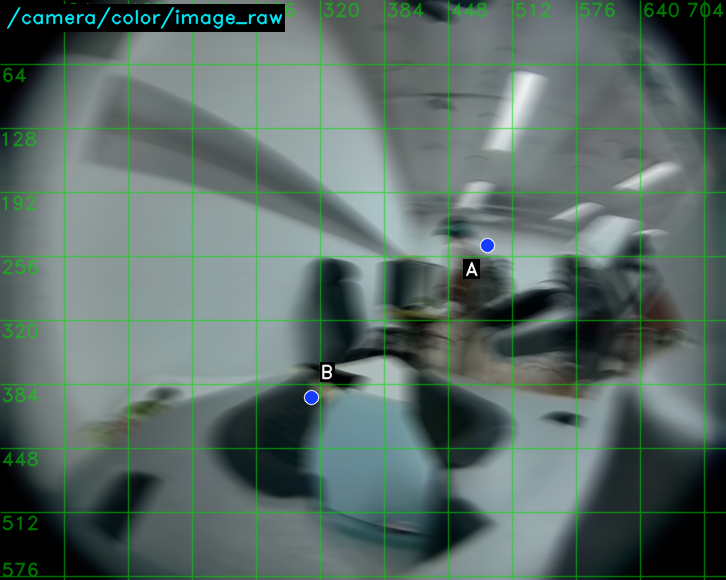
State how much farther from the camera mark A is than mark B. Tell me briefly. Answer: Mark A is 401.6 centimetres farther back.
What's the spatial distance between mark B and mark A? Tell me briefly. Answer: Estimated: 549.3 centimetres.
